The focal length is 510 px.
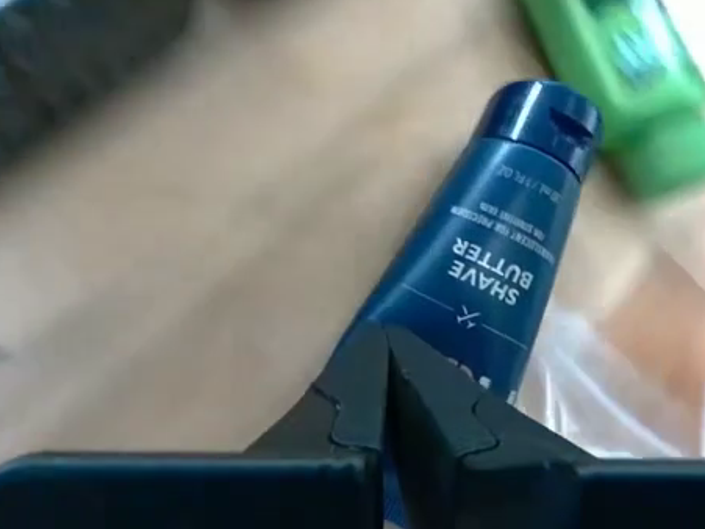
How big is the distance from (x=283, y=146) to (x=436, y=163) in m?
0.041

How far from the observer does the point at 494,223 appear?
110 millimetres

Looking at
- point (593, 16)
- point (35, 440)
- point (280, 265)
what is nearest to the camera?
point (35, 440)

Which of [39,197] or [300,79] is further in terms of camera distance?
[300,79]

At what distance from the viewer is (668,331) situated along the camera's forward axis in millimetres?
141

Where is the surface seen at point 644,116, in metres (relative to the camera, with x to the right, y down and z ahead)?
(0.078, -0.039, 0.137)

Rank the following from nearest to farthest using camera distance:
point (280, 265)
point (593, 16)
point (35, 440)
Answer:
point (35, 440)
point (280, 265)
point (593, 16)

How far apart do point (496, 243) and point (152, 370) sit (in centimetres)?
7.6

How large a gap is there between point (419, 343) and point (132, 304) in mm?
60

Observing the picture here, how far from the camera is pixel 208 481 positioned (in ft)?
0.110

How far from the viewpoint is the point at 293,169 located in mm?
124

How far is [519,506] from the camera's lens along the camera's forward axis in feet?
0.145

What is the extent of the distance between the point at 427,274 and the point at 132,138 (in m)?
0.074

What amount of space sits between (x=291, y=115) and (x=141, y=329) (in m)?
0.064

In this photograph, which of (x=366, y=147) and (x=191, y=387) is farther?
(x=366, y=147)

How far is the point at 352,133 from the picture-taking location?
131mm

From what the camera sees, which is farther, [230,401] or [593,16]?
[593,16]

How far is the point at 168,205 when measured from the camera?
0.112m

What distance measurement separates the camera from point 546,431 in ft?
0.207

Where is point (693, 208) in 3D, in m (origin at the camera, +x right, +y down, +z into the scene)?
(0.104, -0.017, 0.158)

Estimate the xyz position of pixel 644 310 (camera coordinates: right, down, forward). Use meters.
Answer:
(0.080, 0.013, 0.141)

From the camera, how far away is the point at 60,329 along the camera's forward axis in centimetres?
9.9
